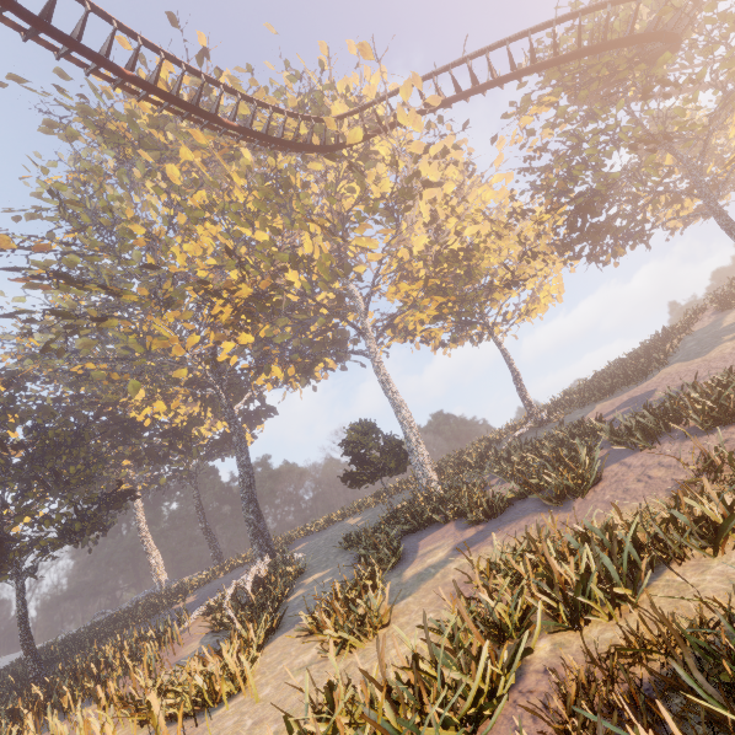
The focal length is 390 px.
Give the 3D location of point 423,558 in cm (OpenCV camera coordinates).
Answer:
(191, 653, 1333)

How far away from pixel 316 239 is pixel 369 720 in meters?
30.0

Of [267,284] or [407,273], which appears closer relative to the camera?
[267,284]

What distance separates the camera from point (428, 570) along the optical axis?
11.8 m

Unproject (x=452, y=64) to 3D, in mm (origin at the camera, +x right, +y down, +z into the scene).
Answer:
(4091, -14523, 19079)

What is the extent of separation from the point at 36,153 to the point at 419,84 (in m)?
28.3

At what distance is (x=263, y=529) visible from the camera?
93.1 ft

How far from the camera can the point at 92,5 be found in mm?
13351

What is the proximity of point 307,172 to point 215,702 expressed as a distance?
3291 cm

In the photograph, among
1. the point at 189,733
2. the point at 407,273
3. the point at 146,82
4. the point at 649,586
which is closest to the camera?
the point at 649,586

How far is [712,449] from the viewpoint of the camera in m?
9.85

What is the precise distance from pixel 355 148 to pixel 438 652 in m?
34.1

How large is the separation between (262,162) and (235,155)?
3148 mm

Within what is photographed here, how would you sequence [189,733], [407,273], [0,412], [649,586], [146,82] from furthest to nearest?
[407,273]
[0,412]
[146,82]
[189,733]
[649,586]

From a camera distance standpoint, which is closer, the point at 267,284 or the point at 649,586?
the point at 649,586

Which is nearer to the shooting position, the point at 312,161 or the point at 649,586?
the point at 649,586

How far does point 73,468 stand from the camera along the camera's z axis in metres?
25.2

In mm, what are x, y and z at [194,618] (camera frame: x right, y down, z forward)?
(-10270, 14940, 23172)

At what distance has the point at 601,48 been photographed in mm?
16464

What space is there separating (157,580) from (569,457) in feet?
149

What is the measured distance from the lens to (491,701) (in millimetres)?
4506

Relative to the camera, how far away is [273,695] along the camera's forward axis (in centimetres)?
850

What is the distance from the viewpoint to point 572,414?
26352 mm
